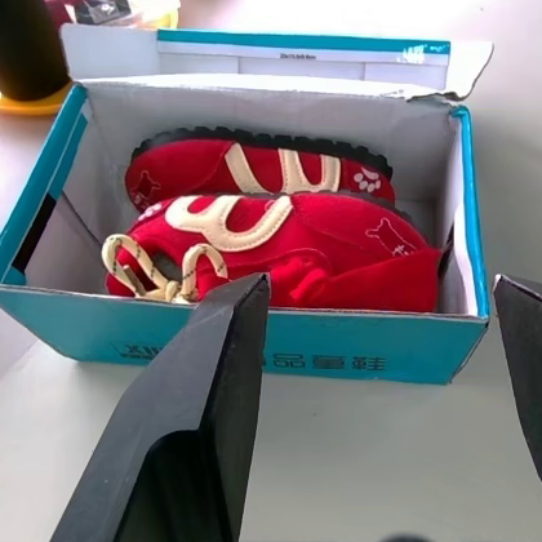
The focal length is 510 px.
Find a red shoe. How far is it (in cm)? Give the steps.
Pixel: (201, 161)
Opposite edges: (126, 171), (385, 162)
Apparent size = √((385 − 126)² + (171 − 162)²) = 259 px
Actual size ≈ 14.1 cm
Depth = focal length × actual size ÷ apparent size = 510 × 14.1 ÷ 259 = 27.8 cm
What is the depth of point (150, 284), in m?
0.240
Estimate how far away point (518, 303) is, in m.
0.096
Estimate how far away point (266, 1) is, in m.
0.447
